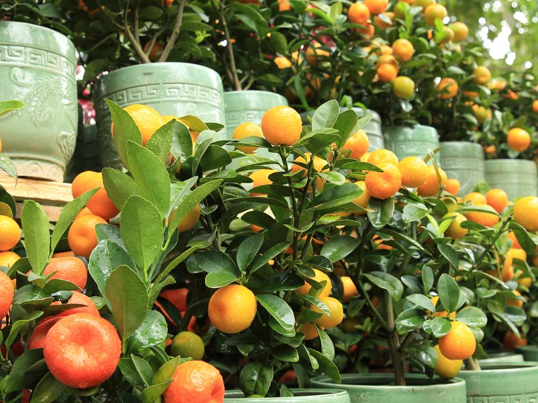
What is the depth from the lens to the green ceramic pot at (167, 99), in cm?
69.9
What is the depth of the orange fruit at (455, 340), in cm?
55.1
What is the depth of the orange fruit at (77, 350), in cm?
32.2
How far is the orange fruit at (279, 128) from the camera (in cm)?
46.1
